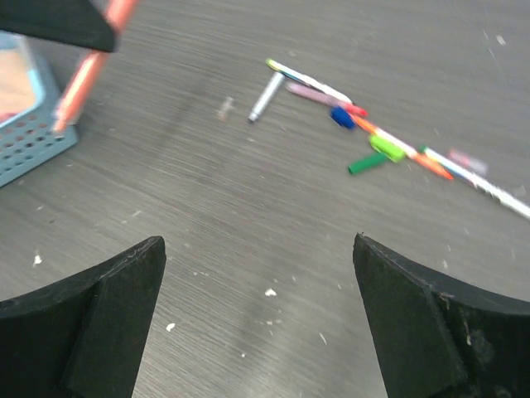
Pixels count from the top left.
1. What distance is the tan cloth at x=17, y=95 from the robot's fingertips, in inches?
Approximately 16.4 in
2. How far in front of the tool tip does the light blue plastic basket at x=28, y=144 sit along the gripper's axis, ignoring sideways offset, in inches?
Approximately 9.0 in
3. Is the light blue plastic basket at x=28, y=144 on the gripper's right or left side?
Left
